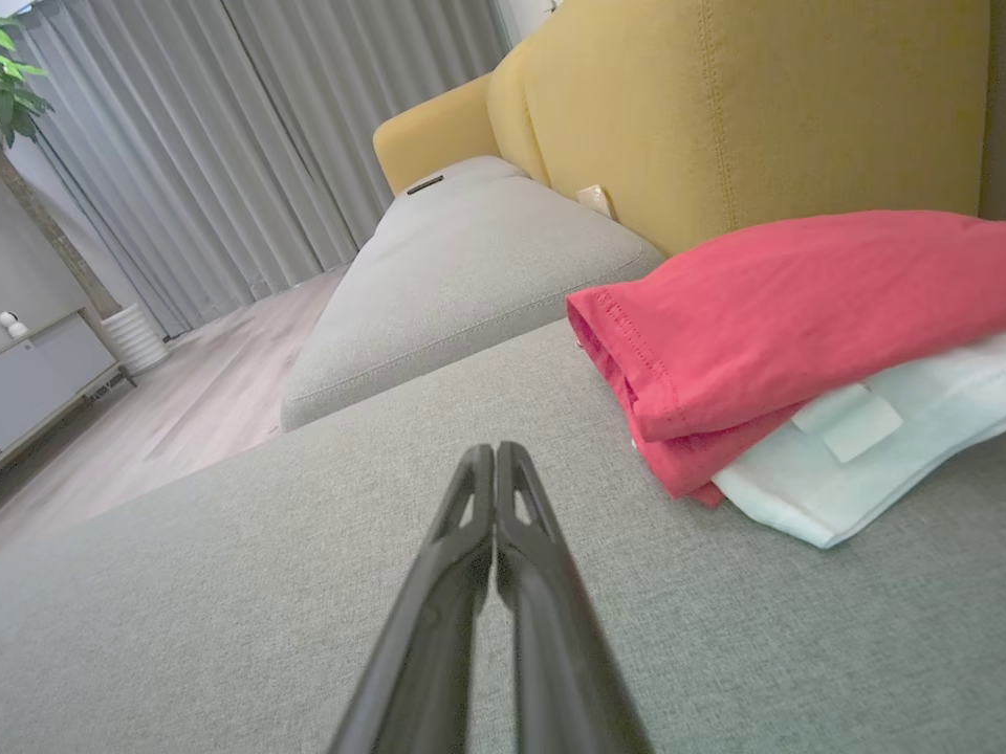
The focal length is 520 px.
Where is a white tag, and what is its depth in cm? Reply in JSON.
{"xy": [849, 417], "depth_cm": 18.8}
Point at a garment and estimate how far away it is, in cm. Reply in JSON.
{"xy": [979, 389], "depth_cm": 16.7}
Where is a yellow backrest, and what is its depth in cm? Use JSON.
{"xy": [746, 113], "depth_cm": 49.2}
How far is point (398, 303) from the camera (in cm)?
73.7
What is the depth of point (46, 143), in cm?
322.6
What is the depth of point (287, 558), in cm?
28.5
